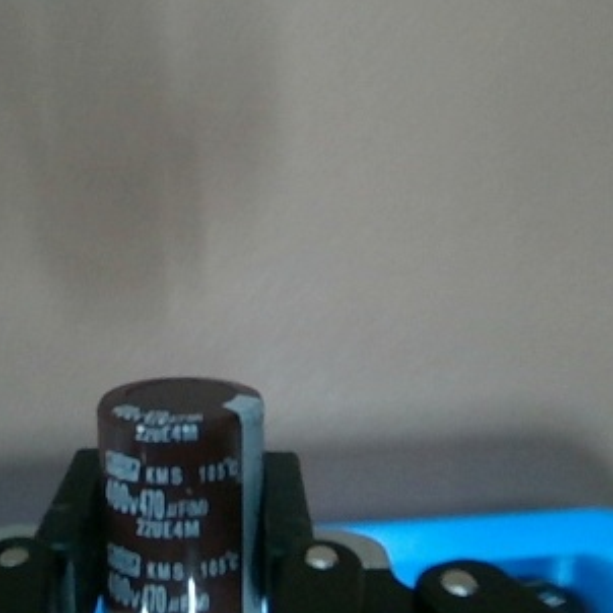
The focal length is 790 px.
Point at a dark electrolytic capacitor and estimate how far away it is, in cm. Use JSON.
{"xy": [179, 439], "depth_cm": 12.8}
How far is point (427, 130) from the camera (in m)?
0.234
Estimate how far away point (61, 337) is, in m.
0.234
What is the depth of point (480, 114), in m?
0.234
